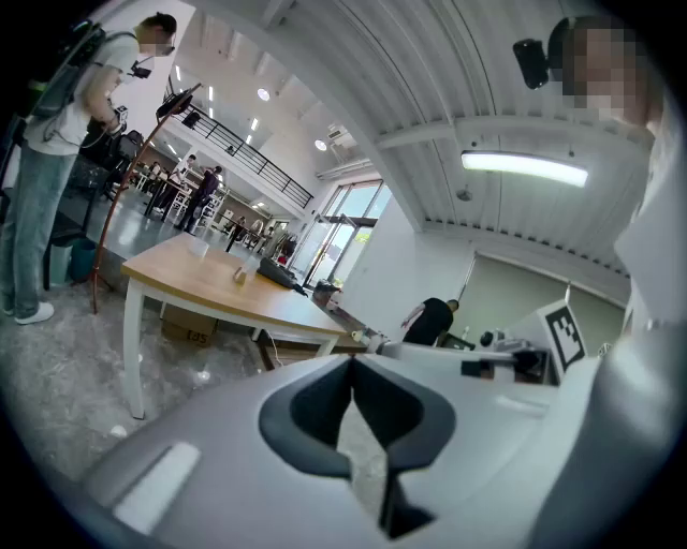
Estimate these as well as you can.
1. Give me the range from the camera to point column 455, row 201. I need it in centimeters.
about 207.4 cm
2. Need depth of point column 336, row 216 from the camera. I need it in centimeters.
about 542.5 cm
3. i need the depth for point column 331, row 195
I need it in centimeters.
about 600.4 cm
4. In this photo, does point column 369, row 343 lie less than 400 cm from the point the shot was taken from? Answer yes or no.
yes
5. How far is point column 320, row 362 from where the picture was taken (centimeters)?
about 9.0 cm
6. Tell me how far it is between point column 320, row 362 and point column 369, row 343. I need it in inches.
about 112.7 in
